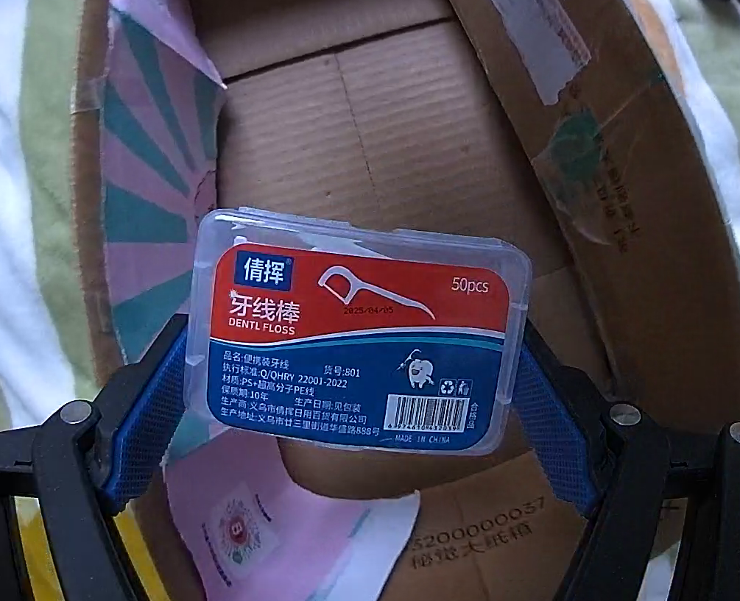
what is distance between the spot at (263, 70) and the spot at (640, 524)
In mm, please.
Roughly 255 millimetres
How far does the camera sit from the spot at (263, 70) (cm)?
Roughly 22.3 centimetres
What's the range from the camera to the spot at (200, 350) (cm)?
Roughly 9.8 centimetres
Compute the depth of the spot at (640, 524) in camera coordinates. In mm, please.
Roughly 58 millimetres
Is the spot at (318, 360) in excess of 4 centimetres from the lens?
Yes
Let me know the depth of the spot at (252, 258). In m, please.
Roughly 0.097 metres
